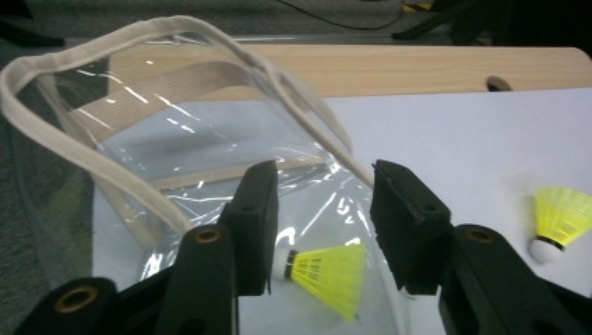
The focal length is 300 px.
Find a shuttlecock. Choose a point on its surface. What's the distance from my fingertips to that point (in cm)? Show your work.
Where the fingertips would meet: pixel (324, 185), depth ≈ 11.2 cm
Shuttlecock: pixel (564, 205), depth ≈ 32.8 cm
Ahead = object depth − fingertip depth = 32.8 − 11.2 = 21.6 cm
Right of the fingertips ≈ 28.4 cm
Down from the fingertips ≈ 3.6 cm
Total distance = √(ahead² + right² + down²) = √(21.6² + 28.4² + 3.6²) = 35.9 cm
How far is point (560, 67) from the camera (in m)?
0.532
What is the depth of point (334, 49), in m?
0.430
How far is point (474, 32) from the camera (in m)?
1.475
